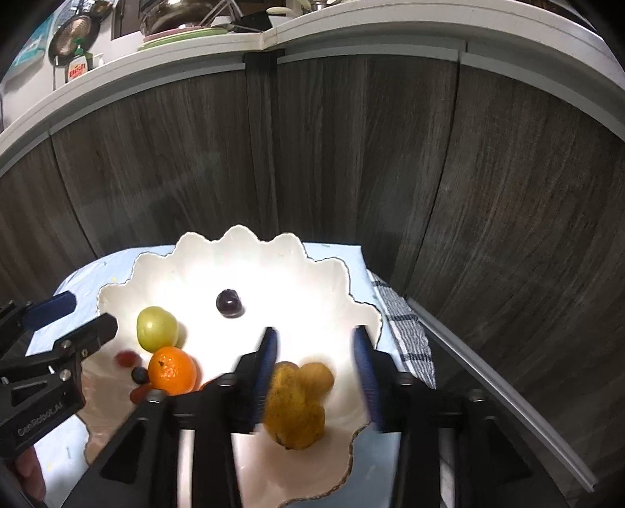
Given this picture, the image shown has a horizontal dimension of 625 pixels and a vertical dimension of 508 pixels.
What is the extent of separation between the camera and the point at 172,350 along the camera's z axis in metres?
0.18

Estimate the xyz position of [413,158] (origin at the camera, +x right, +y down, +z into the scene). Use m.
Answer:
(0.112, -0.108, 0.243)

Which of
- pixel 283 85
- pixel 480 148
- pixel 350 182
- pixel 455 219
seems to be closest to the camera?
pixel 480 148

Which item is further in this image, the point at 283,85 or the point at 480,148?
the point at 283,85

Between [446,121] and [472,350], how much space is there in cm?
28.2

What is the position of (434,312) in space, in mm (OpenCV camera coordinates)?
(167, 79, 300)

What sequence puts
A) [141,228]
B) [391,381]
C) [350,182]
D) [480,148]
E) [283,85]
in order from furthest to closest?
[141,228] > [283,85] > [350,182] > [480,148] > [391,381]

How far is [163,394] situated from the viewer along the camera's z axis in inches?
2.52

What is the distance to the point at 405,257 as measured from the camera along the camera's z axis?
0.31 m

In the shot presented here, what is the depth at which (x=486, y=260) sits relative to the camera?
21.0 centimetres

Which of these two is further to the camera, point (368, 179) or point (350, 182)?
point (350, 182)

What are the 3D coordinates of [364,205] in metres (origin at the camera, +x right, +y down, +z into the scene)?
(0.075, -0.070, 0.344)

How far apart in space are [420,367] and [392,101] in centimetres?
28.7

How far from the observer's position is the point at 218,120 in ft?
1.32

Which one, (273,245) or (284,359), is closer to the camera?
(284,359)

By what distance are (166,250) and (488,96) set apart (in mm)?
463

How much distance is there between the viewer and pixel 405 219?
291 mm

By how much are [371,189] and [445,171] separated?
0.384ft

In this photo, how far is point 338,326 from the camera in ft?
0.68

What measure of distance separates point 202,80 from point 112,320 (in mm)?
429

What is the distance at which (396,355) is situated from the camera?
20.7 centimetres

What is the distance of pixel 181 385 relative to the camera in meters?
0.16

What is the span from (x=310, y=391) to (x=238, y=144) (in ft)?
1.54
